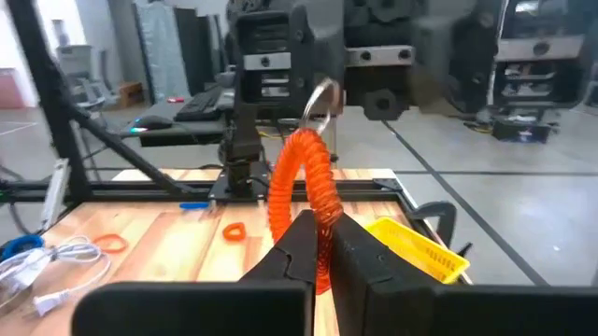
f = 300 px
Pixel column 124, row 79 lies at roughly 477 centimeters from the camera.
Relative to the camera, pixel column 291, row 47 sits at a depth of 16 centimeters.
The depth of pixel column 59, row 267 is 49 centimeters.
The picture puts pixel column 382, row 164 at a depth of 299 centimeters.
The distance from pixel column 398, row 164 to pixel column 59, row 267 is 287 centimeters.
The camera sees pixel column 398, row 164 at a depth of 299 centimeters.
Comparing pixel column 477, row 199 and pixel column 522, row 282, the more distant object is pixel column 477, row 199.
